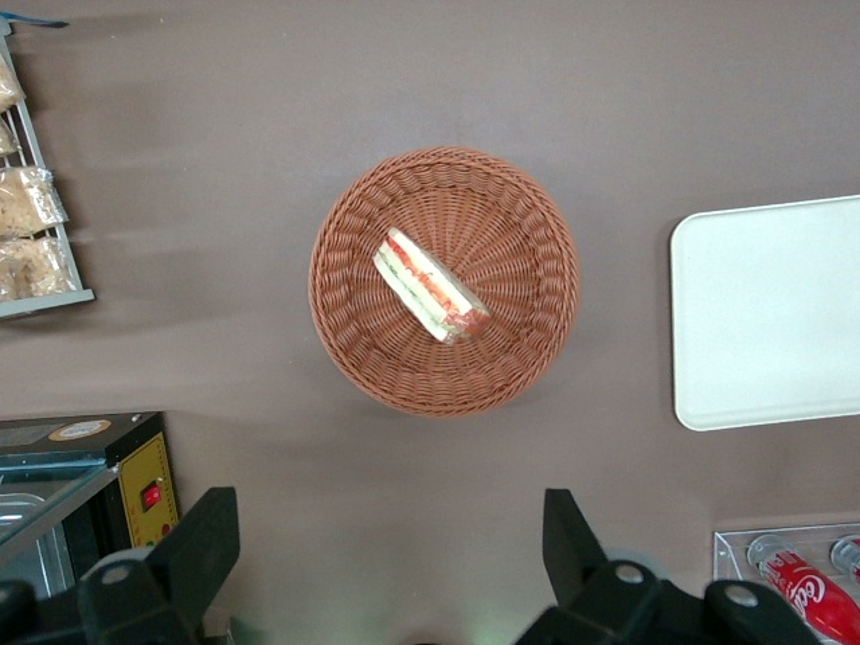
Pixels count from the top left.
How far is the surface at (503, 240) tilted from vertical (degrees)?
~90°
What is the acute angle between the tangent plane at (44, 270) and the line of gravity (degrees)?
~87°
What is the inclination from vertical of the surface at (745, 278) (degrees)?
~90°
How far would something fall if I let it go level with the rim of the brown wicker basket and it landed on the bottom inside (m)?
~0.044 m
